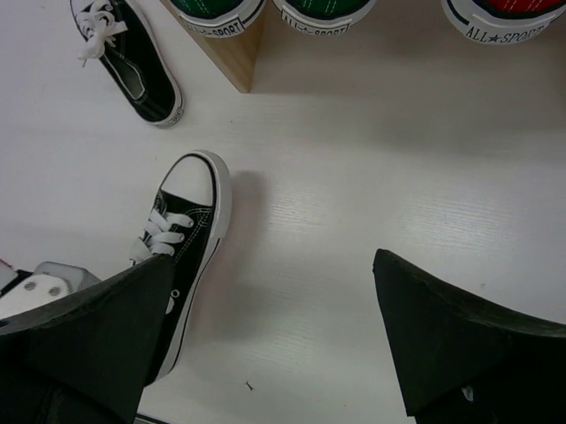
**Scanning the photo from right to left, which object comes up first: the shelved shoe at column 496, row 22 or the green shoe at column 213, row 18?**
The shelved shoe.

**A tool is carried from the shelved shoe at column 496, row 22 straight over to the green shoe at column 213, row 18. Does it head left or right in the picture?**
Left.

